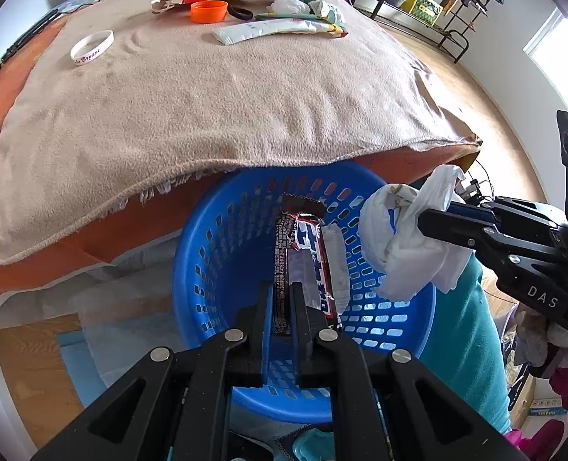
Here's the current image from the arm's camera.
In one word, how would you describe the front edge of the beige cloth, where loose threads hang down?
Frayed
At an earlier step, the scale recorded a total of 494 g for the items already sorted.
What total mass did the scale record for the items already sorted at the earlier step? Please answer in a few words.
494 g
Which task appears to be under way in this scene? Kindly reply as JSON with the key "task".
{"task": "collecting discarded wrappers and plastic in a basket"}
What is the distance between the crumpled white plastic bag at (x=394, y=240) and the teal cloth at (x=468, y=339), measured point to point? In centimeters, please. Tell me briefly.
About 27 centimeters, straight-line.
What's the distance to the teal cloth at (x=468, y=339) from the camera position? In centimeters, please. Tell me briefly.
Somewhere near 24 centimeters.
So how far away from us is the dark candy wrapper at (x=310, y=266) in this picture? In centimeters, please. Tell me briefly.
Its depth is about 12 centimeters.
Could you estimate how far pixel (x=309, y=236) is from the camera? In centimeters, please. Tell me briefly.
It's 13 centimeters away.
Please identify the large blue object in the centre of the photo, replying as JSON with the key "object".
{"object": "plastic basket"}
